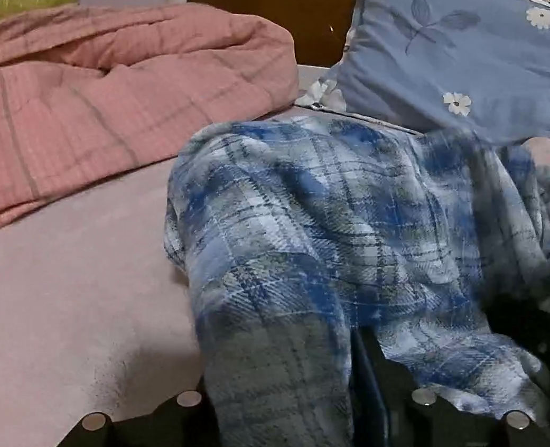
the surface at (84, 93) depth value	35.2 cm
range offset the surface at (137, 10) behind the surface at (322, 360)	38.7 cm
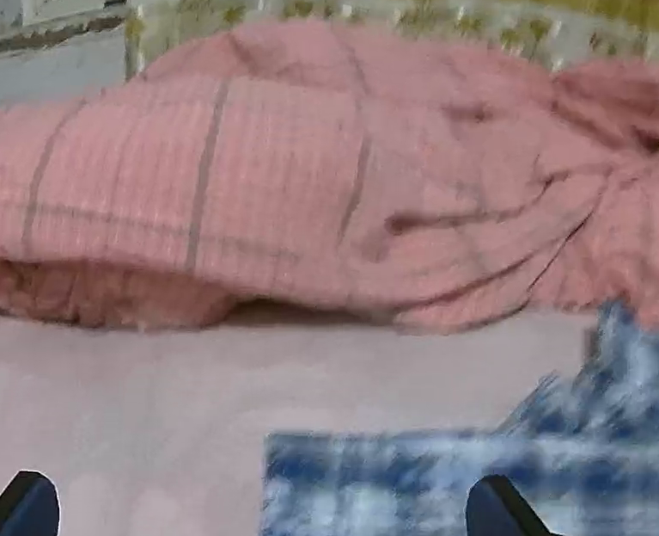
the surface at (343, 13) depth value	94.0 cm
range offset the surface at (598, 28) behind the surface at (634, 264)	39.3 cm
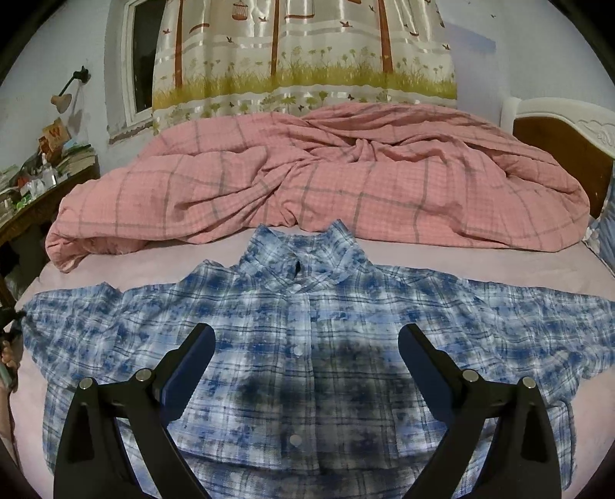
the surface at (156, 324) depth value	26.1 cm
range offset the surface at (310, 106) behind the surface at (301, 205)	35.9 cm
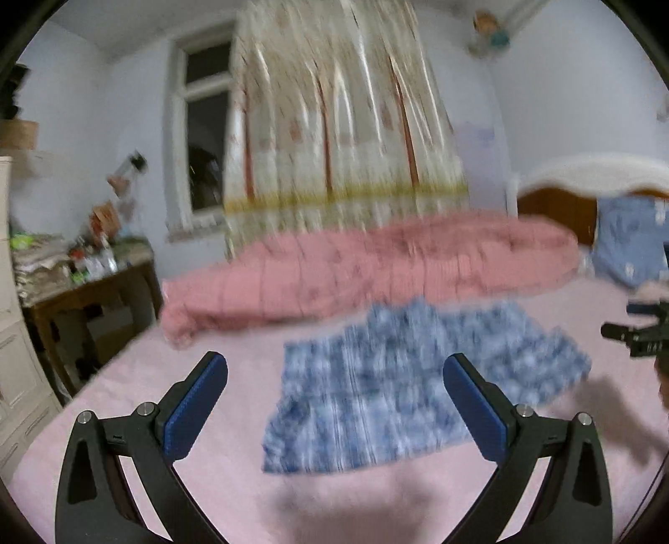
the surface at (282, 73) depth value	107.0 cm
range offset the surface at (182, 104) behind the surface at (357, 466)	99.5 cm
